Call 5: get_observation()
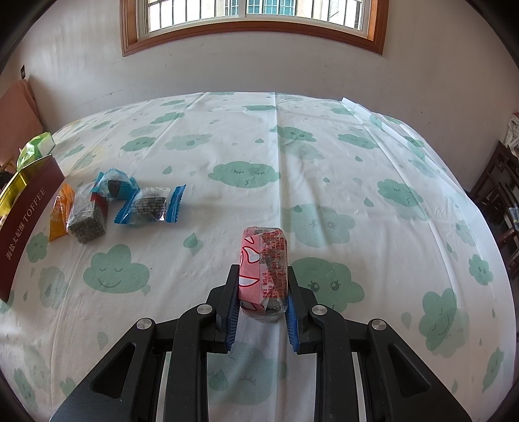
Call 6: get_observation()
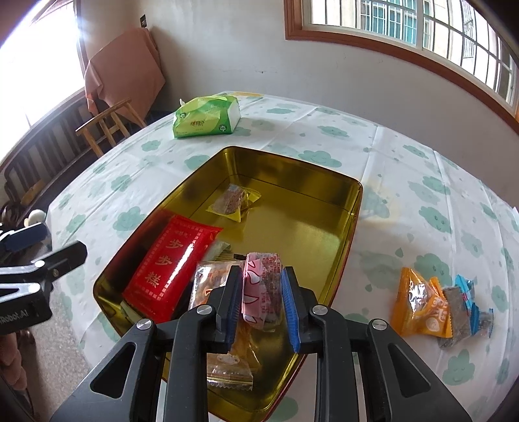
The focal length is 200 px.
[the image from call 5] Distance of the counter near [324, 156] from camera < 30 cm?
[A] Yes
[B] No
[A]
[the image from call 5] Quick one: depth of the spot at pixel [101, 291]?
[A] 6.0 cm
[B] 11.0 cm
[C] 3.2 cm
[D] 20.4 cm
[B]
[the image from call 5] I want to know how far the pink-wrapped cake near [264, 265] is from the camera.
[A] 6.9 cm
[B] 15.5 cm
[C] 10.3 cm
[C]
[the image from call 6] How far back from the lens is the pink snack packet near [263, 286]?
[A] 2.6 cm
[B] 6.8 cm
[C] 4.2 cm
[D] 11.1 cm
[D]
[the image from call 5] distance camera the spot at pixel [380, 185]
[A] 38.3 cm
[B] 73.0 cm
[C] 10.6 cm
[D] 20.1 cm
[D]
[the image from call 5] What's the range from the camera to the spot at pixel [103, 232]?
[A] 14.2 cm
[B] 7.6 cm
[A]
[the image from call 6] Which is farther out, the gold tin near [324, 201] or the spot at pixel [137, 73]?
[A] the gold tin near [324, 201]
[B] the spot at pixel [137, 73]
[B]
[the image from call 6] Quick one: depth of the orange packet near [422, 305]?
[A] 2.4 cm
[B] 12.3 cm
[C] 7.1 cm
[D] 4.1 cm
[B]
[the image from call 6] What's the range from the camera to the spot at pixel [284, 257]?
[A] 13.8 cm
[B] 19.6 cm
[B]
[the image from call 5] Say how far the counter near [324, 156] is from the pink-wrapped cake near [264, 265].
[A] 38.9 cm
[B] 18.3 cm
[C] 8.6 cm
[B]
